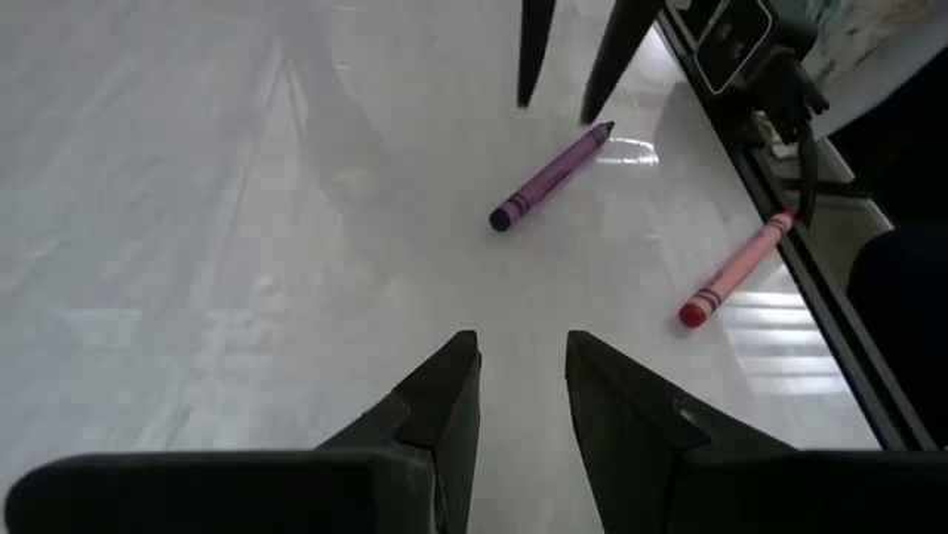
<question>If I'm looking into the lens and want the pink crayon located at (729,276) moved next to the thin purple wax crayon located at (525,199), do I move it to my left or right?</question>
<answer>right</answer>
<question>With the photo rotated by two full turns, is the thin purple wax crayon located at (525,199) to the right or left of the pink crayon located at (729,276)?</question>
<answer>left</answer>
